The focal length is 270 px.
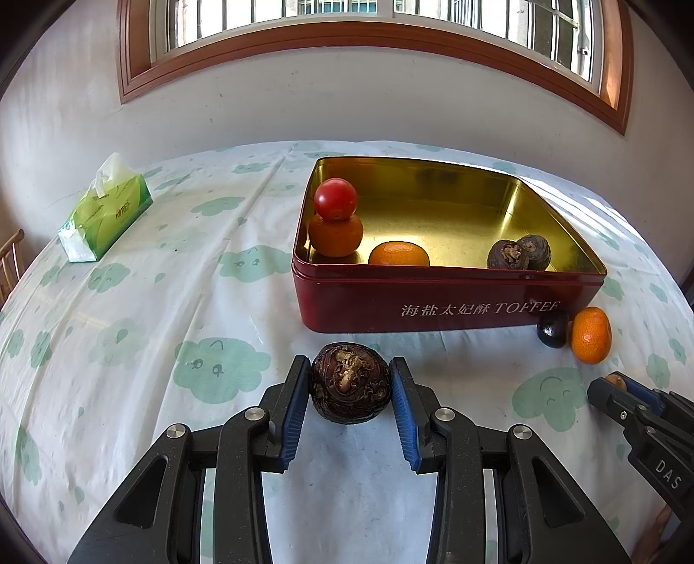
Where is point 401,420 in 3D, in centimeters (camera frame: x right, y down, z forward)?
(2.0, 4.7, 9.0)

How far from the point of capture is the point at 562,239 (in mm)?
190

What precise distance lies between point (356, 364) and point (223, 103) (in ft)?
2.313

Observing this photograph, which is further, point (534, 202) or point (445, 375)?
point (534, 202)

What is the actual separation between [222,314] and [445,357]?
0.146 m

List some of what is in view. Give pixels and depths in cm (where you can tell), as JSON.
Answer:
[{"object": "red toffee tin", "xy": [434, 304], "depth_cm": 14.3}, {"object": "red tomato", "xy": [335, 199], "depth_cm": 17.1}, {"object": "dark wrinkled water chestnut", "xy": [349, 383]}, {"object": "cloud-print tablecloth", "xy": [173, 326], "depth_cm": 15.8}, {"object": "green tissue pack", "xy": [106, 208]}, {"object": "tangerine", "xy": [335, 236], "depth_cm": 18.8}]

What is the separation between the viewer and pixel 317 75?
1.466 ft

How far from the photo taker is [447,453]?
6.1cm

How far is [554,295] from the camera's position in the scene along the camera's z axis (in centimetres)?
14.1

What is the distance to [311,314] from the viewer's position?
15.0 cm

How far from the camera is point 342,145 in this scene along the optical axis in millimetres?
429

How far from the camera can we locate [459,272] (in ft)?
0.421

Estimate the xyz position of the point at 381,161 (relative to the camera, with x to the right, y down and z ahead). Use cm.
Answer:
(3.3, -13.6, 24.9)

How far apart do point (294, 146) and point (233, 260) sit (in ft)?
1.087

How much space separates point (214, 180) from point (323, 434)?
0.378 metres

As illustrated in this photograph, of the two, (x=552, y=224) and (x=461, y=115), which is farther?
(x=461, y=115)

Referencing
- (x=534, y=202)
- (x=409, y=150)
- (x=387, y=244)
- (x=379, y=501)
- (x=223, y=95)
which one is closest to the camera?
(x=379, y=501)

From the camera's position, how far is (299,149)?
41.6 centimetres
